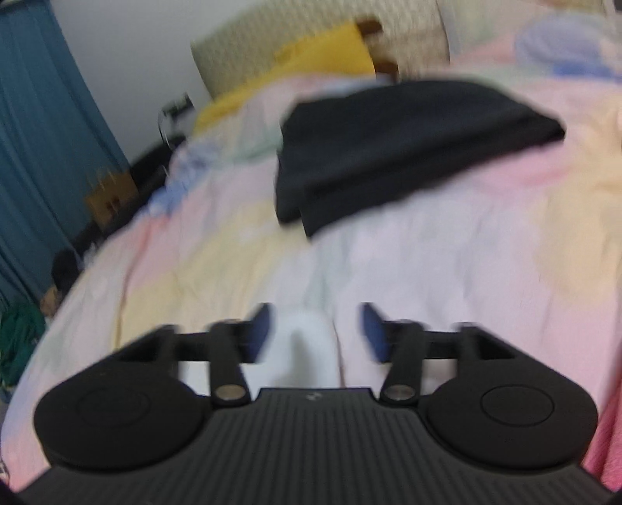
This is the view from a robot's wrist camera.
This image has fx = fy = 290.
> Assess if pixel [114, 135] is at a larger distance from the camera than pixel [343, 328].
yes
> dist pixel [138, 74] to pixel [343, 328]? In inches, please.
70.9in
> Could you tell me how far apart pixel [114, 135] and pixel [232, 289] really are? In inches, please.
75.6in
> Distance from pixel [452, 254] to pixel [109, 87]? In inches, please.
80.6in
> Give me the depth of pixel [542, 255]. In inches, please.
6.8in
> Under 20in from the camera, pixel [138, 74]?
no
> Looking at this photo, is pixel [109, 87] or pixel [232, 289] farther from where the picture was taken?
pixel [109, 87]
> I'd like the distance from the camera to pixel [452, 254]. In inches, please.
8.6in
